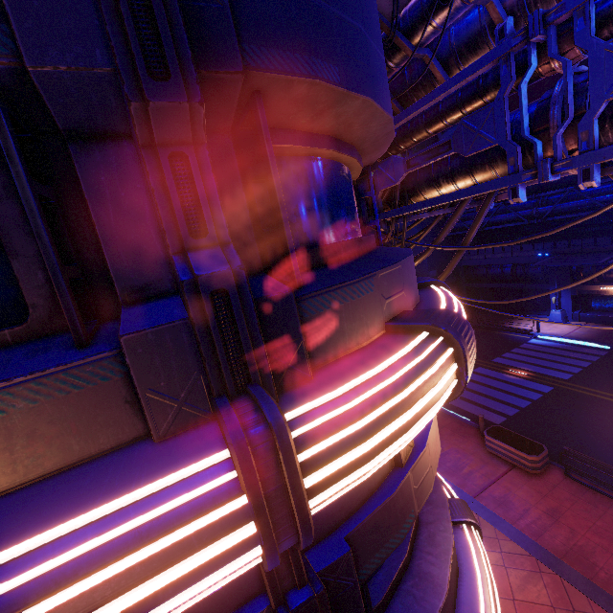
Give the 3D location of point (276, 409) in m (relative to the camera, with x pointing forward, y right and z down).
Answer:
(1.74, -0.17, 0.59)

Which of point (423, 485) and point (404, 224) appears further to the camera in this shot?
point (404, 224)

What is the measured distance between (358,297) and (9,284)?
9.15 ft

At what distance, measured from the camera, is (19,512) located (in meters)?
1.63

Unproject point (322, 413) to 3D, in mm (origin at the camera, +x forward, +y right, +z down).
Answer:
(2004, 103, 698)

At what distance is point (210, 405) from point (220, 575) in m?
0.93

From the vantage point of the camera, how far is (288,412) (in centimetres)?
202

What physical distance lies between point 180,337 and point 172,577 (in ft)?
4.07

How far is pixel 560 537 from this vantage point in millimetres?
9633

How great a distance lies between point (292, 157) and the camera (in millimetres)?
3371

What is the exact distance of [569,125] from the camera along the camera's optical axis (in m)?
5.08

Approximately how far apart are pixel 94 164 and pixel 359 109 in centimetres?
254

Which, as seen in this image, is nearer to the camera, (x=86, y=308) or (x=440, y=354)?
(x=86, y=308)

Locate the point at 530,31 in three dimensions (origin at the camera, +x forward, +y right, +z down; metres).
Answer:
(4.80, 3.51, -4.32)

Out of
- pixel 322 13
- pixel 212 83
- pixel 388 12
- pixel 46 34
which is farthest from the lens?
pixel 388 12

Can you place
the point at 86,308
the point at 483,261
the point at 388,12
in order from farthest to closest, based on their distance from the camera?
the point at 483,261 → the point at 388,12 → the point at 86,308

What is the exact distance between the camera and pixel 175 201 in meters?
1.94

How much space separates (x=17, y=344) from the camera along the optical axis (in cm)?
219

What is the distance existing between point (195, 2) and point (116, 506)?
2.91m

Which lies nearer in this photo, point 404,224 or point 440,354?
point 440,354

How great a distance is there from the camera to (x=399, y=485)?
340 centimetres

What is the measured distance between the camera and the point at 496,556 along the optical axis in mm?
9516

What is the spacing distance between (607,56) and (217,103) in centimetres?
556
